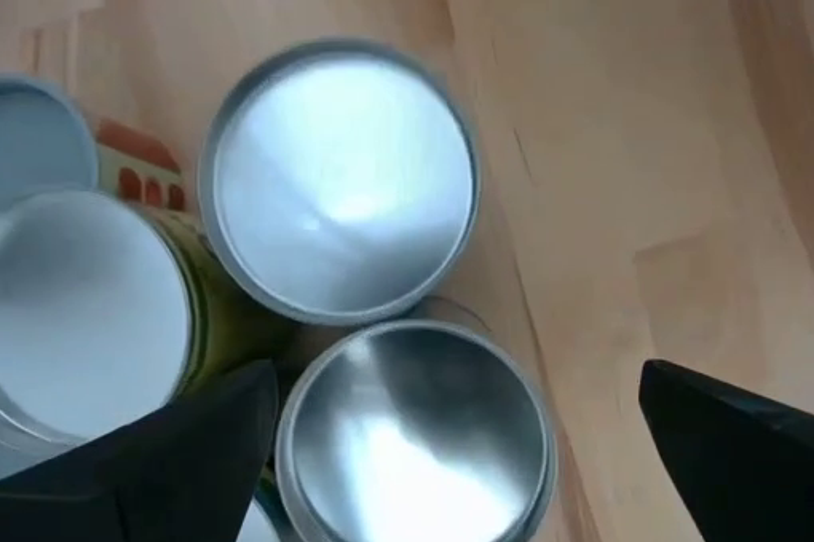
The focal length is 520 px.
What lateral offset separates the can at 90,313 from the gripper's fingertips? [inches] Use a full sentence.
The arm's lateral step to align the jaws with the can at 90,313 is 3.6 inches to the left.
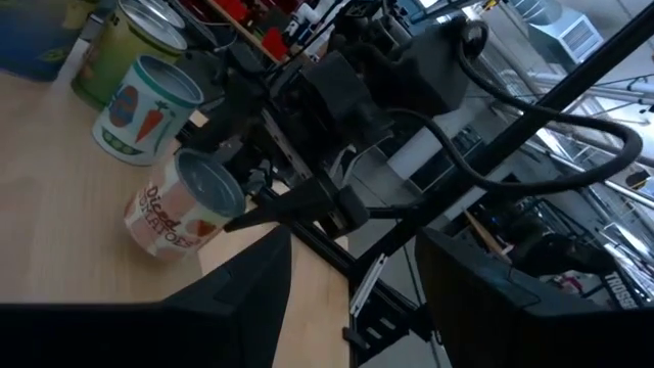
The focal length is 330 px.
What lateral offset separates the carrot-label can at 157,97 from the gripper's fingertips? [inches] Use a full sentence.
The arm's lateral step to align the jaws with the carrot-label can at 157,97 is 6.1 inches to the left.
